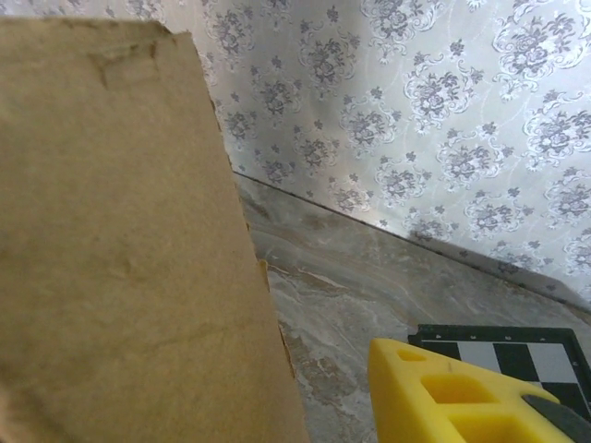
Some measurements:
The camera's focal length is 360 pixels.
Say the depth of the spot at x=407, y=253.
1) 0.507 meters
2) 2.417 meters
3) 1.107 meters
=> 1
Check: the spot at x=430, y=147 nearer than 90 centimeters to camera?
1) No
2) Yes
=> 2
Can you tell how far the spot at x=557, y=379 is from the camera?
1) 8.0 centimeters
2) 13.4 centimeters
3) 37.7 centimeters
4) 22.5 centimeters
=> 3
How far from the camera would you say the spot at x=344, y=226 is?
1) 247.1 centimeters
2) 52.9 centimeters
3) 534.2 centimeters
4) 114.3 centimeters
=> 2
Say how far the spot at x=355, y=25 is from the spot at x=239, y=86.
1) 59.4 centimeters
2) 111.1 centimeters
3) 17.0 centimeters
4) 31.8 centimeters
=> 3
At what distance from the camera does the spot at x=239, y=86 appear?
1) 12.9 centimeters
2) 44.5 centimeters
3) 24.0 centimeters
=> 2
